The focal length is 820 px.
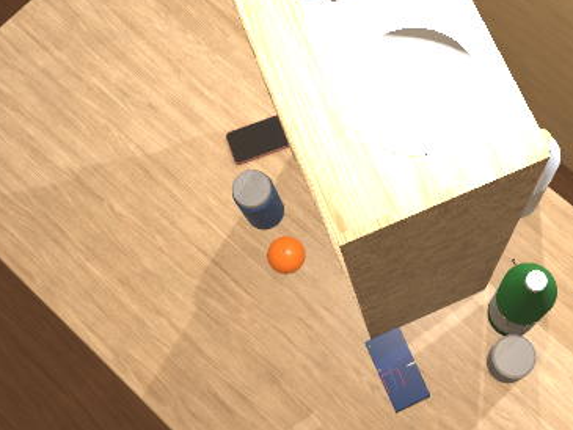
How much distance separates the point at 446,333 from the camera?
1481 mm

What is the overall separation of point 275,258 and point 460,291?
0.340 m

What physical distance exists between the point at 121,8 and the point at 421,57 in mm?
1074

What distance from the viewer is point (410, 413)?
145.3cm

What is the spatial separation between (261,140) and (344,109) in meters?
0.792

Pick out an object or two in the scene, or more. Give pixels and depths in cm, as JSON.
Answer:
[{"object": "can", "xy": [510, 358], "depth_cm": 134.6}, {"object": "phone", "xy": [256, 140], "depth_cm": 162.6}, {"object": "jar", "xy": [258, 200], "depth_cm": 144.0}]

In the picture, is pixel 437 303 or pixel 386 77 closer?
pixel 386 77

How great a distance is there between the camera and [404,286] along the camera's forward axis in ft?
3.731

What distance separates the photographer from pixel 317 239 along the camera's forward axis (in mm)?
1563

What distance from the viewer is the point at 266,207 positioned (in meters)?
1.461

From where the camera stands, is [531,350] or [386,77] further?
[531,350]

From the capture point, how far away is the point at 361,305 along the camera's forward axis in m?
1.141

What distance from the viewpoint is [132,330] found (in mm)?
1566

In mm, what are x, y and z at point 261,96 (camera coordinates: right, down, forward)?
(-50, -236, 1659)

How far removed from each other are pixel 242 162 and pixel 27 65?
1.635 feet

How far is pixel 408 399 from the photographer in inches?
54.61

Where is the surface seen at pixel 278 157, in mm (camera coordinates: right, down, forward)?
(-15, -112, 1618)
